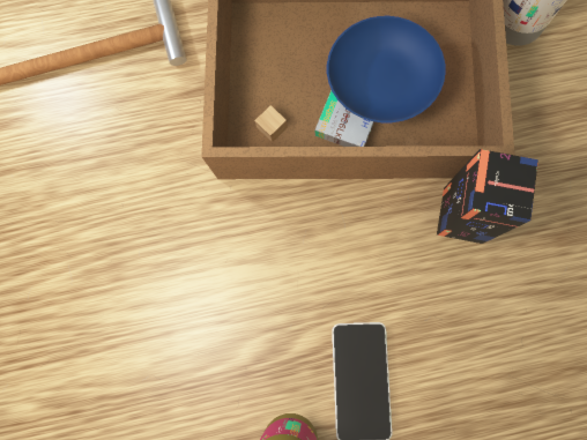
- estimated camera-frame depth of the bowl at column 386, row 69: 84 centimeters
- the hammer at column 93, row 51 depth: 89 centimeters
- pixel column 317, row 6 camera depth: 90 centimeters
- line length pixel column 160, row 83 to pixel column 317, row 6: 27 centimeters
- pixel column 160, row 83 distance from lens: 90 centimeters
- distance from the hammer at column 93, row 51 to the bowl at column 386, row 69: 44 centimeters
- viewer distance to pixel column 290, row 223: 85 centimeters
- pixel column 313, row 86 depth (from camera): 88 centimeters
